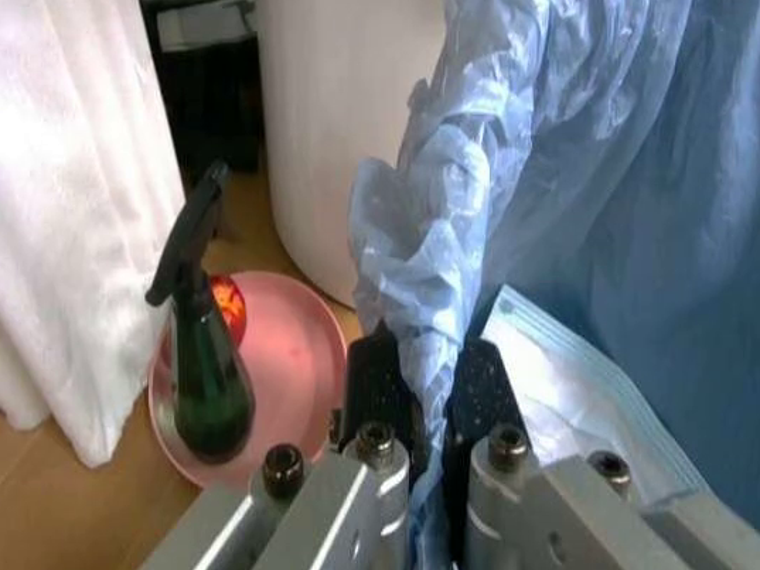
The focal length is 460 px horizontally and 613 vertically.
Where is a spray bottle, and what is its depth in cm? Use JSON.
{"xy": [203, 369], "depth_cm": 39.5}
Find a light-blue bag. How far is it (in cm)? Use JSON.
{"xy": [607, 197], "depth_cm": 20.9}
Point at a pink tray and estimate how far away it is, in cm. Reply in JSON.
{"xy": [296, 384], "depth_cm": 52.1}
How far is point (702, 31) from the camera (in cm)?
16.5
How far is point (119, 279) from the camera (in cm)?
41.8
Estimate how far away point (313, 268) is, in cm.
57.4
